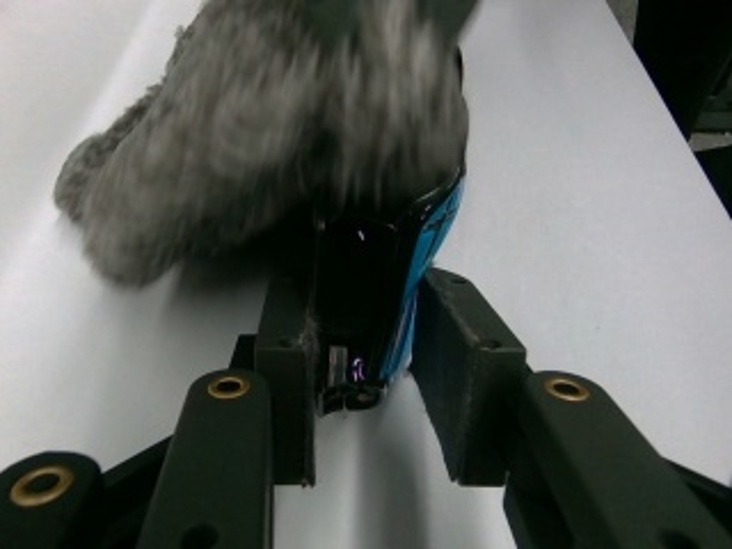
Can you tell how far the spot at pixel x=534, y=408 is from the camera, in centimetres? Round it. 7
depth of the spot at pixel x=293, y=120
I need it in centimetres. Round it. 7
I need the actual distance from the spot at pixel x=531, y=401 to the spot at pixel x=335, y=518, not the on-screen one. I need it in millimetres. 66
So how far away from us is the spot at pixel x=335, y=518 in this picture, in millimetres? 112
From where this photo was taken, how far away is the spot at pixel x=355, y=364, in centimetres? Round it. 9
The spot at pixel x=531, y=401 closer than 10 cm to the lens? yes
